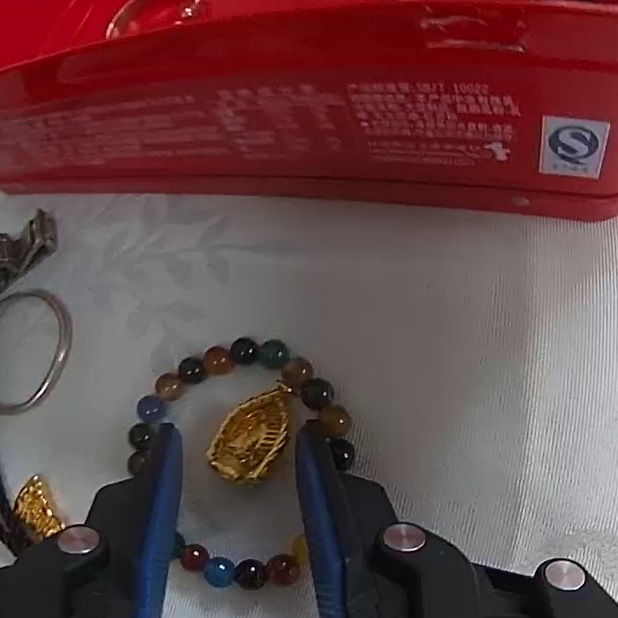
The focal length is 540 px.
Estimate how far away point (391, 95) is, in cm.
10.2
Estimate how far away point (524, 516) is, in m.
0.098
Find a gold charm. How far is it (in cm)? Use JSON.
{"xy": [250, 439], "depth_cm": 13.2}
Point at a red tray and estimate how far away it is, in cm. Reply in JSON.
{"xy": [304, 83], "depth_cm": 10.7}
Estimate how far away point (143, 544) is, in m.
0.078
